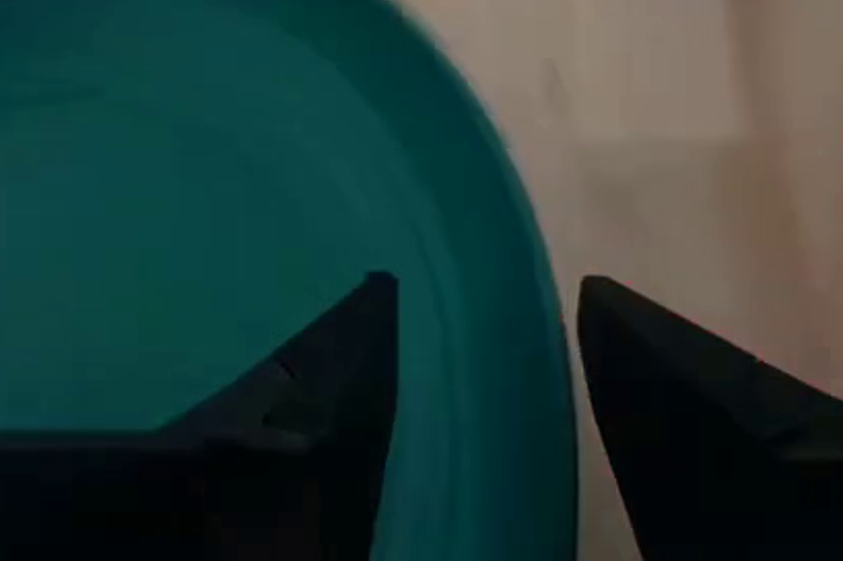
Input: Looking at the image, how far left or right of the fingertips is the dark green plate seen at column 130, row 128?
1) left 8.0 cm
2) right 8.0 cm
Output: 1
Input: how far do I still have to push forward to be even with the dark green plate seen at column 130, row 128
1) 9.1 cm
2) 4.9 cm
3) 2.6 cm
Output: 2
